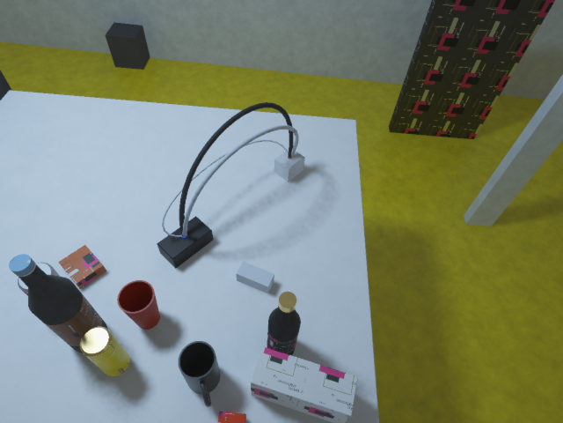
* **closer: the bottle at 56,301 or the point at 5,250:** bottle at 56,301
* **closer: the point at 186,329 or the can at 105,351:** can at 105,351
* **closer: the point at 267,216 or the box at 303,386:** box at 303,386
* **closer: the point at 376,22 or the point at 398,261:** point at 398,261
